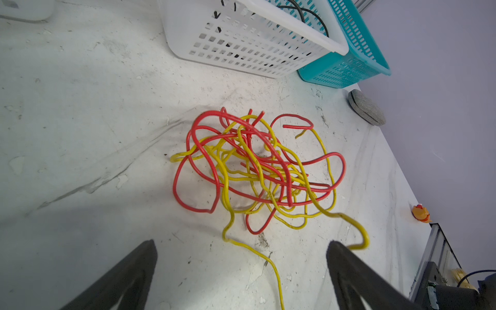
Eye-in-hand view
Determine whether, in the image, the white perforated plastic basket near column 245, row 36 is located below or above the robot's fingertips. The white perforated plastic basket near column 245, row 36 appears above the robot's fingertips in the image.
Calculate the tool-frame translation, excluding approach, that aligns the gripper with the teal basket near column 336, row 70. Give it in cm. It's 18.7 cm right and 6.9 cm up.
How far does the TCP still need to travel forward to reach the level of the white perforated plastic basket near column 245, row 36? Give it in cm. Approx. 15.3 cm.
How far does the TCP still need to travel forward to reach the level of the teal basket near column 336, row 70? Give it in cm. Roughly 31.1 cm ahead of the tips.
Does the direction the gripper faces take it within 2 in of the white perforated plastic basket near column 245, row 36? no
